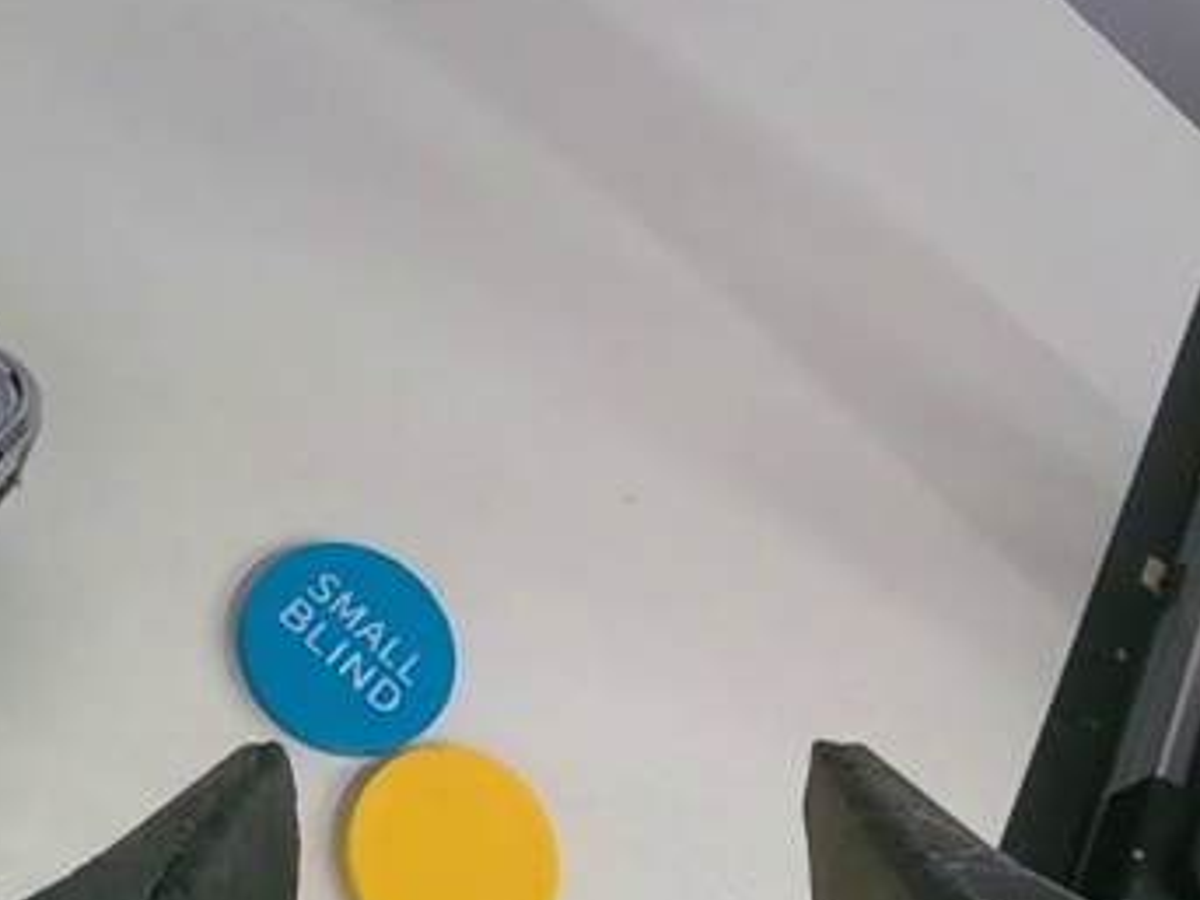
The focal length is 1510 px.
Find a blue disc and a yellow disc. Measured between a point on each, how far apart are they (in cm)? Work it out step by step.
Blue disc: pixel (348, 642), depth ≈ 33.5 cm
Yellow disc: pixel (453, 852), depth ≈ 32.6 cm
Offset across the image ≈ 5.1 cm
Depth offset = 33.5 - 32.6 = 0.9 cm
Total distance = √(offset across the image² + depth offset²) = √(5.1² + 0.9²) = 5.2 cm
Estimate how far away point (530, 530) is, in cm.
37.9
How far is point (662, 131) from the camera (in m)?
0.47
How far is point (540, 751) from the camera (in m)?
0.35
